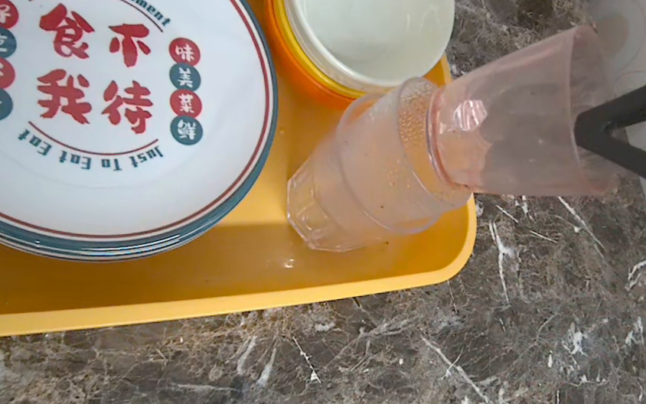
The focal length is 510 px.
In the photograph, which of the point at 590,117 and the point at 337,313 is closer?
the point at 590,117

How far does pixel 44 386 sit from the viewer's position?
0.904 ft

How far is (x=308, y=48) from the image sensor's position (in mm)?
318

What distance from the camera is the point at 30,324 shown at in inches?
8.57

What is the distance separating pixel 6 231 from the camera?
0.247 m

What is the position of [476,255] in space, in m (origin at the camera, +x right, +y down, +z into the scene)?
(0.138, 0.046, 0.446)

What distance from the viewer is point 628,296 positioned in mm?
539

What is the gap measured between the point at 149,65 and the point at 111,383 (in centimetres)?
17.2

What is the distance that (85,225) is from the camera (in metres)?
0.267

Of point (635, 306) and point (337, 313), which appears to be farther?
point (635, 306)

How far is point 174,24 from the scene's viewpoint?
33.5cm

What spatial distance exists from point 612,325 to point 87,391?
1.594 feet

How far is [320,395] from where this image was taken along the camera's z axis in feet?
1.121

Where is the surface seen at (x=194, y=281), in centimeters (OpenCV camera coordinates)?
(-7.7, 4.6, 32.0)

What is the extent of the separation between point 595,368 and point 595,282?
8.5 centimetres

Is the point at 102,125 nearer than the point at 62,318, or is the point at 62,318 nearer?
the point at 62,318

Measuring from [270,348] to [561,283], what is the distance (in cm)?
31.3
